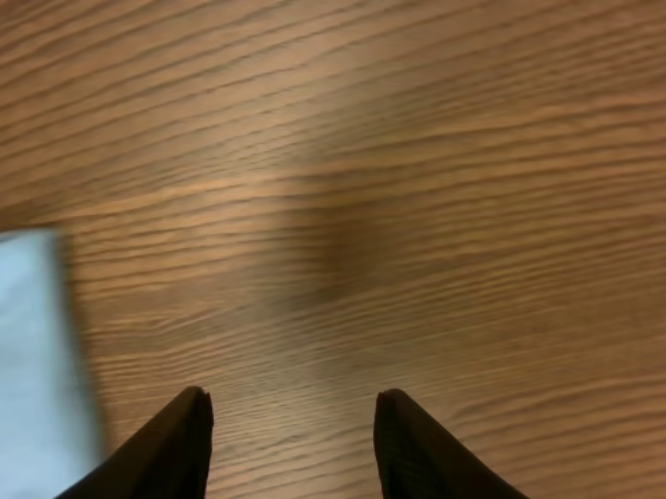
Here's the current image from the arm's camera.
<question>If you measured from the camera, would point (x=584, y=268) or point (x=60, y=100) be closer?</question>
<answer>Point (x=60, y=100), I think.</answer>
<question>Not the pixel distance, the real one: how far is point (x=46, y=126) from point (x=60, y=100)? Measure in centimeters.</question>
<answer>Straight line: 1.6 centimetres.</answer>
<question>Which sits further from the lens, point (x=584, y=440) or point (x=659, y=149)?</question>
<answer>Point (x=584, y=440) is the farther one.</answer>
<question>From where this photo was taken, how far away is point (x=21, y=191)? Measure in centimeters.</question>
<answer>23.3 centimetres.</answer>
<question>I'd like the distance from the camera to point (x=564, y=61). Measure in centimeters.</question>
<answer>It's 23.7 centimetres away.</answer>
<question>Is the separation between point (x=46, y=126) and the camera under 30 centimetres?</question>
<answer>yep</answer>
